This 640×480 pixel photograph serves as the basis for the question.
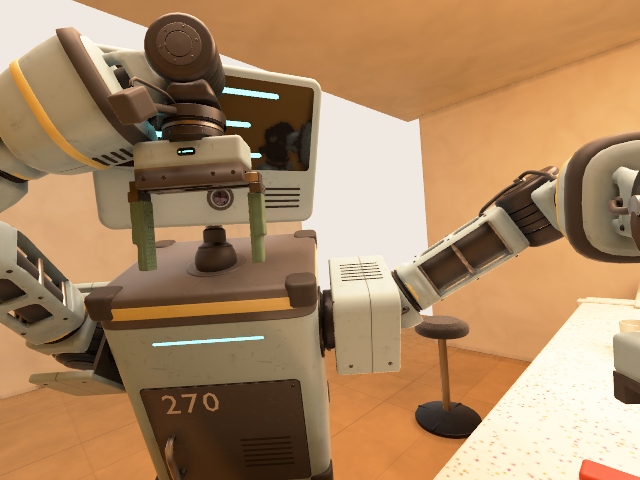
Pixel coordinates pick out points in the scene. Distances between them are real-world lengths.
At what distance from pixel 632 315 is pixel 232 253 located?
69.24 inches

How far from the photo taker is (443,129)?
3.624 metres

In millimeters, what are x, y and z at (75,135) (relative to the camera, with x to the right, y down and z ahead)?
(-222, -95, 298)

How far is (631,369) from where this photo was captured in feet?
0.713

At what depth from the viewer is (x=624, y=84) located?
2.571m

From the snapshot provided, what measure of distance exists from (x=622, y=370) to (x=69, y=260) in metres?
4.472

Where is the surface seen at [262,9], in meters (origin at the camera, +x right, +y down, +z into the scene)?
(-0.331, -1.329, 1.889)

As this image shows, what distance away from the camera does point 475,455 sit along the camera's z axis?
2.045ft

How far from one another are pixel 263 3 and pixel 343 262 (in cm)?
188.0

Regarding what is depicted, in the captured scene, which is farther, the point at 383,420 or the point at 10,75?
the point at 383,420

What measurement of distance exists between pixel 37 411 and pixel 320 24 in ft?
12.726

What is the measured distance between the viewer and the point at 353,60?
251.3cm

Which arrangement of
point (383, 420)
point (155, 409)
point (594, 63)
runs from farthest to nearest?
point (594, 63) → point (383, 420) → point (155, 409)

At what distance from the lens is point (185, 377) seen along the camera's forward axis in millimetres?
527

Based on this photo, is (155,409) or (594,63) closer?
(155,409)

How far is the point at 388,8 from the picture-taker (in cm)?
195.8

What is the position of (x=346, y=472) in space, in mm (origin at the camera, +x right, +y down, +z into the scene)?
(151, 1323, 1865)

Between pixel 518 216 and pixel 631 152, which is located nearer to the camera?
pixel 631 152

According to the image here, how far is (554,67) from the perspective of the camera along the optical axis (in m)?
2.869

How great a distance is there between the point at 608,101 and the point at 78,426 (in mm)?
4954

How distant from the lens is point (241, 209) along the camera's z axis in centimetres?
50.6

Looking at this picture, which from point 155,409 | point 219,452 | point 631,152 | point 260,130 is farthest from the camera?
point 219,452

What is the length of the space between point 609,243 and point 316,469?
23.37 inches
